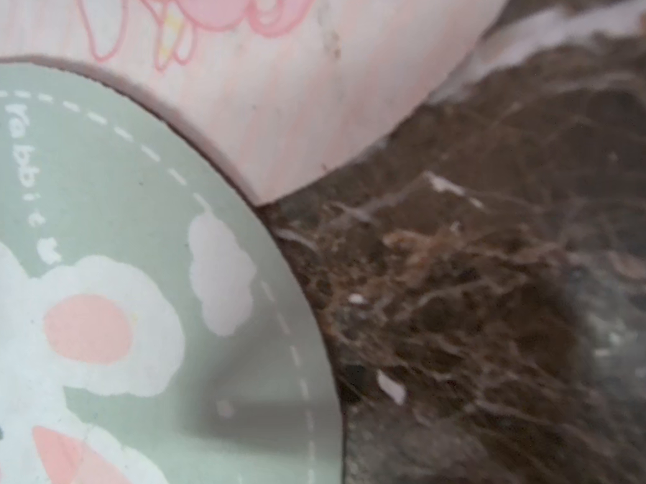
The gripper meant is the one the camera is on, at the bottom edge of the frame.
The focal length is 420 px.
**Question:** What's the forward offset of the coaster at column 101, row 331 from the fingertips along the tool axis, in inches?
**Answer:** Still 1.4 inches.

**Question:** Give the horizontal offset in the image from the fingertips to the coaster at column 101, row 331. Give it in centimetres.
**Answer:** Best guess: 5.5 centimetres left.

